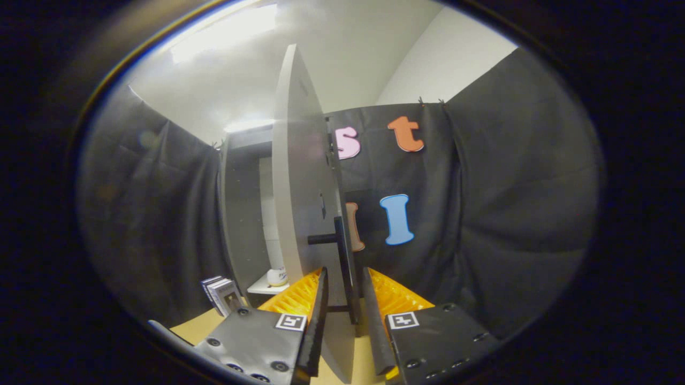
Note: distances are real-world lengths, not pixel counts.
Euclidean distance the spot at pixel <386, 92> to the spot at pixel <395, 260>: 77.2 inches
direct distance the spot at pixel <255, 90>–the spot at pixel <439, 105>: 71.2 inches
depth at the spot at pixel <439, 105>: 32.2 inches
range to the spot at pixel <255, 90>: 53.6 inches
the spot at pixel <395, 260> depth (from camera): 33.9 inches
closer: the spot at pixel <472, 208> or the spot at pixel <386, 92>: the spot at pixel <472, 208>
